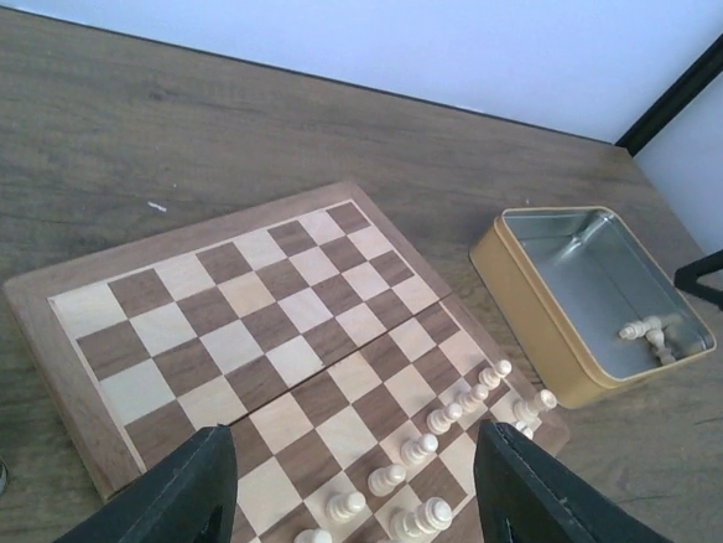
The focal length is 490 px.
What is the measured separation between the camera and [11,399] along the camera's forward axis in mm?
265

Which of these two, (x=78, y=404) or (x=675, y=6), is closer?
(x=78, y=404)

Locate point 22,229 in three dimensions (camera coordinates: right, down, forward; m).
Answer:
(-0.234, -0.029, 0.328)

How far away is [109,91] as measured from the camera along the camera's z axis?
0.444 metres

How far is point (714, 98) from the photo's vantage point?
74.8cm

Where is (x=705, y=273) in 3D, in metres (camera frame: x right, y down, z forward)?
(0.240, 0.001, 0.339)

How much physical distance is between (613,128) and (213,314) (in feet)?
2.590

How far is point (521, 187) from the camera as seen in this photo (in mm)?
614

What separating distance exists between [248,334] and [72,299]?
10.7 centimetres

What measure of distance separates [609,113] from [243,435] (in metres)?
0.797

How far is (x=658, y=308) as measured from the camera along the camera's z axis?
1.676 ft

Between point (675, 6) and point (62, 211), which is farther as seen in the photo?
point (675, 6)

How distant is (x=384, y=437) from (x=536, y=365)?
182mm

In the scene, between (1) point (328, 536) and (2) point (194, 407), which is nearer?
(1) point (328, 536)

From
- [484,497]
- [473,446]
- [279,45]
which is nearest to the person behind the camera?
[484,497]

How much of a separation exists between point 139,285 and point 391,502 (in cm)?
20.8

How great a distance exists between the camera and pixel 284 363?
31.4 cm

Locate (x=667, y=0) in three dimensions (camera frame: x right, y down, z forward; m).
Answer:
(0.413, -0.364, 0.657)

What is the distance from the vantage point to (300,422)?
11.60 inches

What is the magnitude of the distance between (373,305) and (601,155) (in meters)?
0.576

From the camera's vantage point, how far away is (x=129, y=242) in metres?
0.327

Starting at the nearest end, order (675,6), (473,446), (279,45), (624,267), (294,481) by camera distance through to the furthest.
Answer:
(294,481) < (473,446) < (624,267) < (279,45) < (675,6)

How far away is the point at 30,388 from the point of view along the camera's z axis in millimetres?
272
